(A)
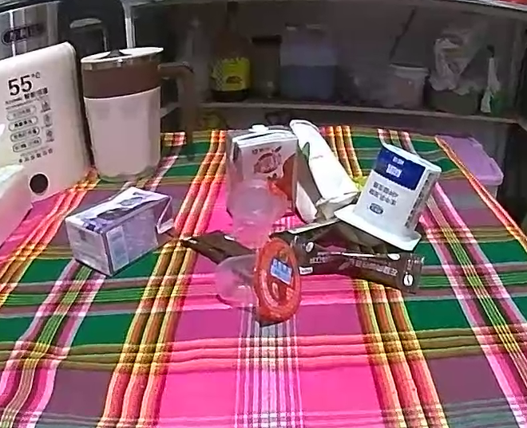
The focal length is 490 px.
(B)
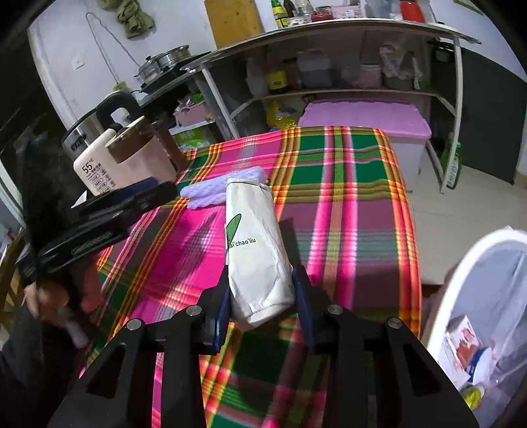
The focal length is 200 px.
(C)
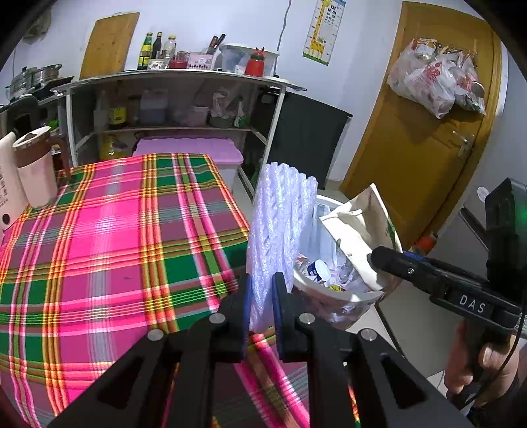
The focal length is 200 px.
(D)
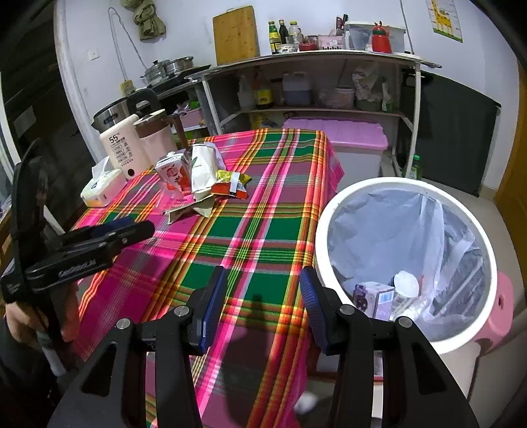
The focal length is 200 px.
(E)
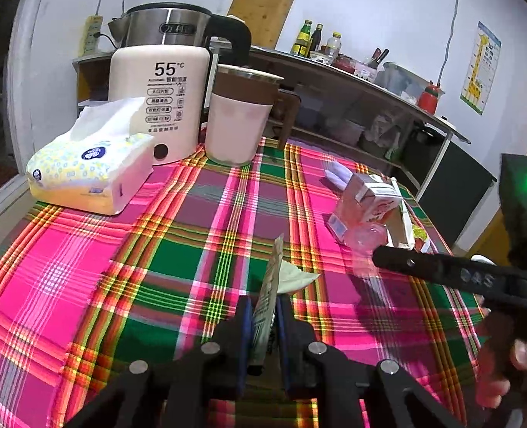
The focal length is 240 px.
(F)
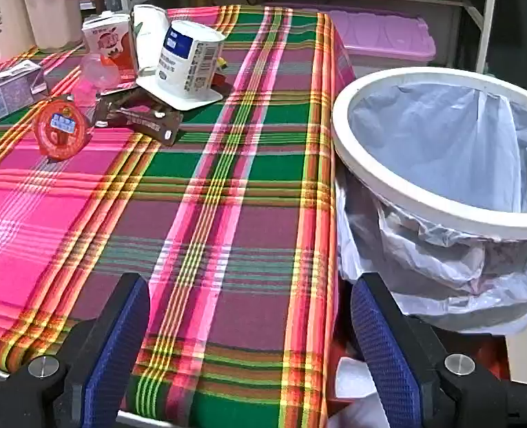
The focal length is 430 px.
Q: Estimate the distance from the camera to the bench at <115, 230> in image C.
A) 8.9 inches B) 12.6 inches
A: A
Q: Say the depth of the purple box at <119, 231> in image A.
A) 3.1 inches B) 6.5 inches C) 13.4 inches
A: C
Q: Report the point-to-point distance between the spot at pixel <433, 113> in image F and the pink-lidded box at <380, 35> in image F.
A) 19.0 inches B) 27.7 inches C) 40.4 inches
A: B
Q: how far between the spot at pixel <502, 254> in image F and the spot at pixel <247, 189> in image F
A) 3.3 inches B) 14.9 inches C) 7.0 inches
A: C
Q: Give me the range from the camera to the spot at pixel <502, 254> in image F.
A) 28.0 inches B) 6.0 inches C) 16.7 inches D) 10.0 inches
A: D
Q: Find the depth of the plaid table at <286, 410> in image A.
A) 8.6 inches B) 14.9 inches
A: A
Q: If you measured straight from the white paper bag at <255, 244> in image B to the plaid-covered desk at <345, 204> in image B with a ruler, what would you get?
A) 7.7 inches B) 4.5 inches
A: B
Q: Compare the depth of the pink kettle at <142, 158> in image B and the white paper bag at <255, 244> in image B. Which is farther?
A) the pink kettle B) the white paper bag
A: A
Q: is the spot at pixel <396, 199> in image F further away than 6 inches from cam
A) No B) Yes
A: B
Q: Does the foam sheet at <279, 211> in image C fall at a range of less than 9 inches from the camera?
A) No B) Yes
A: B
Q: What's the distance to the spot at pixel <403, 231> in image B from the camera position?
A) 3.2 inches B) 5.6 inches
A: B
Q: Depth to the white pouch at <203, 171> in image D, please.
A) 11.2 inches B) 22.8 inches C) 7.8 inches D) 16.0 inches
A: A
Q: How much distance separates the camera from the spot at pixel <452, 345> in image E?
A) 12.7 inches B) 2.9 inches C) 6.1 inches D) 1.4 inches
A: C
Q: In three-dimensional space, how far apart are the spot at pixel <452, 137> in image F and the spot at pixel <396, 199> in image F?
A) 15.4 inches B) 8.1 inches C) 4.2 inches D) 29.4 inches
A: B
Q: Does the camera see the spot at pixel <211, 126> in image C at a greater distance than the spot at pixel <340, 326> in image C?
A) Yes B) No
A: A
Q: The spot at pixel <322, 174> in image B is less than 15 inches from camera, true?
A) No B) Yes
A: B
